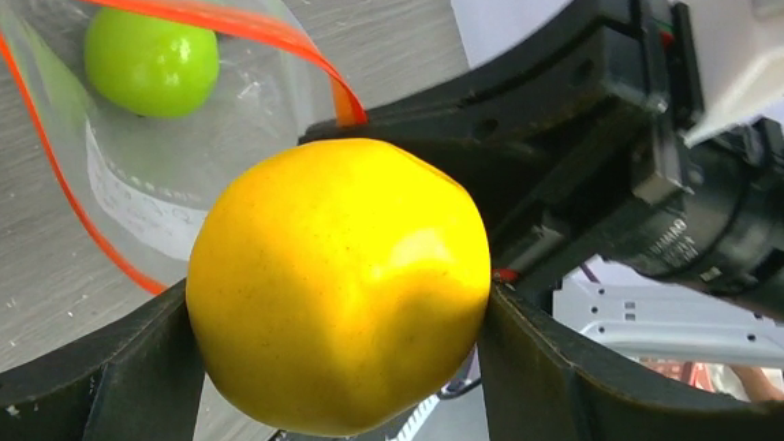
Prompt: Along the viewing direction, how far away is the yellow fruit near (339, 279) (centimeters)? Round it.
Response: 11 centimeters

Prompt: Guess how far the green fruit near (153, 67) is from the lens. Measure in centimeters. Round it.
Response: 31 centimeters

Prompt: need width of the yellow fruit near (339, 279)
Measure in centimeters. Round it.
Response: 7 centimeters

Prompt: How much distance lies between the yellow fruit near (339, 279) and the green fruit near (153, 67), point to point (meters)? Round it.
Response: 0.26 meters

